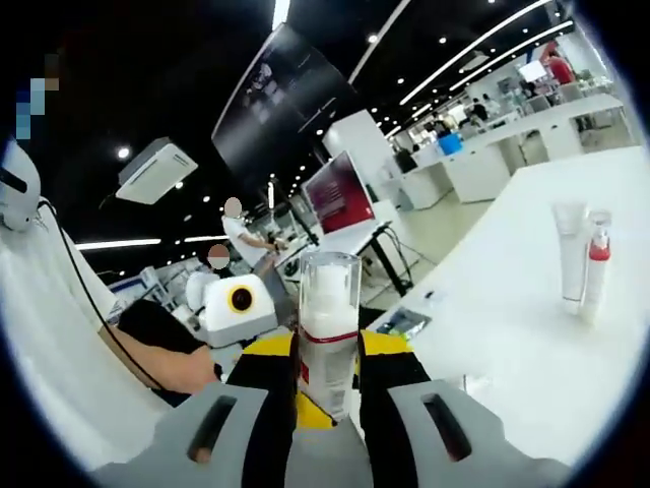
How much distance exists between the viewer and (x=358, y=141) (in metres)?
4.365

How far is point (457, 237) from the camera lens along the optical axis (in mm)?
2124

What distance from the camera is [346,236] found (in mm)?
671

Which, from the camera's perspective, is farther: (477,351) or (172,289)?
(172,289)

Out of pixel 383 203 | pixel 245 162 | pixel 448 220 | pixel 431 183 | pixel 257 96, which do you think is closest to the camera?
pixel 257 96

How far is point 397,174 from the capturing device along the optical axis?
152.36 inches

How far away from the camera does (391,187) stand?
4339mm

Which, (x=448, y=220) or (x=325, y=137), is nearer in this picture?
(x=448, y=220)

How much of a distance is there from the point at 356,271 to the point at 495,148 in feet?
9.508

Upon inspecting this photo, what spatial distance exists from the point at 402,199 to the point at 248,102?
4152 millimetres

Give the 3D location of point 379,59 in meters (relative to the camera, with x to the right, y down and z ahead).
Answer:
(0.907, -3.144, 2.663)

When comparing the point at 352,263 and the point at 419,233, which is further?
the point at 419,233

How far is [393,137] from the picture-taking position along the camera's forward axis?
4.563 m

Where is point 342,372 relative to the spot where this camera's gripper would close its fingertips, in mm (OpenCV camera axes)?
(-3, 16, -28)

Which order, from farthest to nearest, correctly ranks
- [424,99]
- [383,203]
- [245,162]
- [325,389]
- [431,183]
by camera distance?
[424,99] > [431,183] > [383,203] > [245,162] > [325,389]

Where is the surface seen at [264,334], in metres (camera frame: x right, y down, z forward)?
(-0.065, 0.098, 0.201)

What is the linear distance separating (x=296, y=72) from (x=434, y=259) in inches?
83.38

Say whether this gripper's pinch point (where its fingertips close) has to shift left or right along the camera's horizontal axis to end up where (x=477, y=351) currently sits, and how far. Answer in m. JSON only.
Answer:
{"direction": "right", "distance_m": 0.233}

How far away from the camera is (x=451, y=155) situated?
95.08 inches

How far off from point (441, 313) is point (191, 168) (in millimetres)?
3065

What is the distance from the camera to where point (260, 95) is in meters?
0.553

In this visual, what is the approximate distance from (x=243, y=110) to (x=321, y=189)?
0.419 metres

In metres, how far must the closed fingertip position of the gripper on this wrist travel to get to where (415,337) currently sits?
0.335

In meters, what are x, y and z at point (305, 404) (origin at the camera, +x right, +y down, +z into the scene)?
(-0.013, 0.097, 0.100)

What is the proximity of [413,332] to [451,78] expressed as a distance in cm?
621.6

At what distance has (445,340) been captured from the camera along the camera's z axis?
1.060 ft

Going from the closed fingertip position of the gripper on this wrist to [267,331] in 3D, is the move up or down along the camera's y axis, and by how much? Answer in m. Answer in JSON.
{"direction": "down", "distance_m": 0.040}
